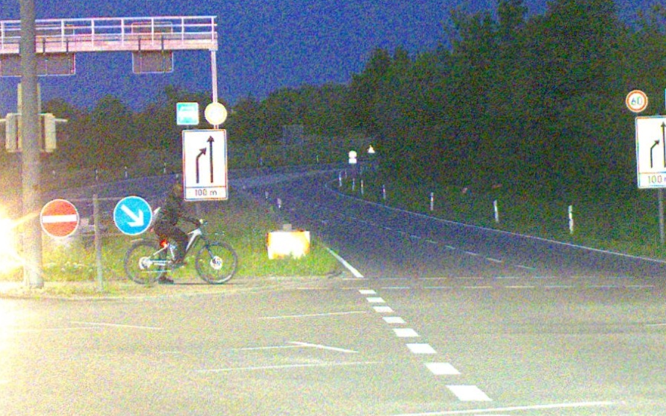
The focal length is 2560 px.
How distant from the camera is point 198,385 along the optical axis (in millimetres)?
21615

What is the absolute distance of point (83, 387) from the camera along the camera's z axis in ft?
69.9

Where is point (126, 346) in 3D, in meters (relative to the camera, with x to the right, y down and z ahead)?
(-2.19, 1.46, 27.00)

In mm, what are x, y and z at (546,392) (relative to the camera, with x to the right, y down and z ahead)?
(1731, 1482, 20740)

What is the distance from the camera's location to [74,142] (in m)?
42.0

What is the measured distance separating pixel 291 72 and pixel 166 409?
53611 mm

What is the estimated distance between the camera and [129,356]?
25606 millimetres

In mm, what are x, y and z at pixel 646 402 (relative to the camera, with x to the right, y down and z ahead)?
(2431, 1491, 19841)

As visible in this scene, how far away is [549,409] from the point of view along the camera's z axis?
19073 mm

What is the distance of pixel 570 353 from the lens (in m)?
25.6

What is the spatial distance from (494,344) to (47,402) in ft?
27.7

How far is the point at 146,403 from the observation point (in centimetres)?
1965

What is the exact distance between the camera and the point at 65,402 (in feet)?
65.0

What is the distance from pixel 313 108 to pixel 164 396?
52.5m

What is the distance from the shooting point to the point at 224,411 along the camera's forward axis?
18908 millimetres

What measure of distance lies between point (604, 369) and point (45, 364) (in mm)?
5280
